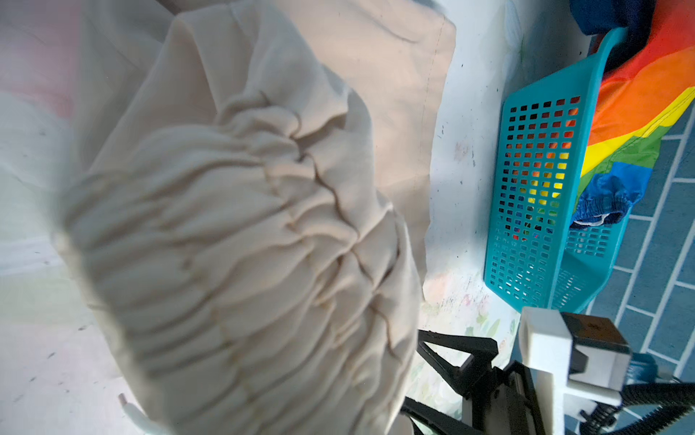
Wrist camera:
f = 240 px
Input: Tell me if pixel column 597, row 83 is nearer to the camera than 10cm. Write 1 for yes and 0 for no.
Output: 0
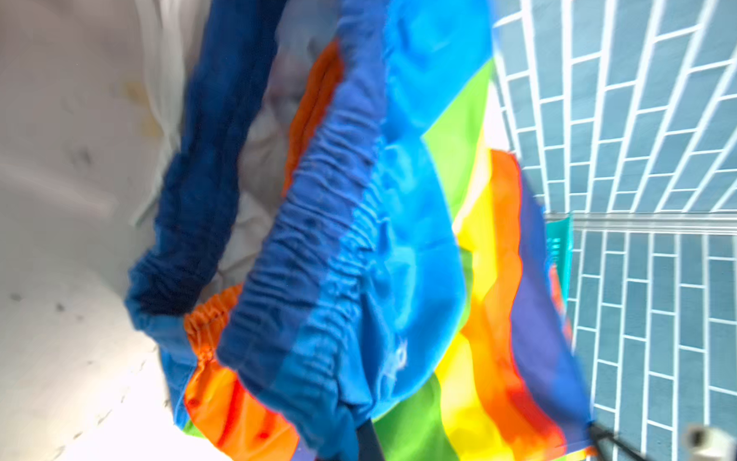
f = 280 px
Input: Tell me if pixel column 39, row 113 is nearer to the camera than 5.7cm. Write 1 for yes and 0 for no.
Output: 0
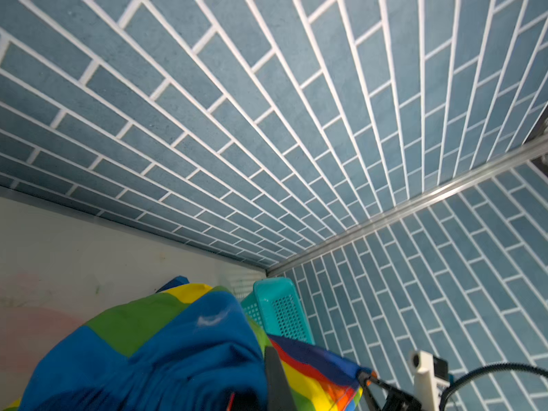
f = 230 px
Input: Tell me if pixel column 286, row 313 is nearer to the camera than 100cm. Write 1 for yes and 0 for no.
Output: 1
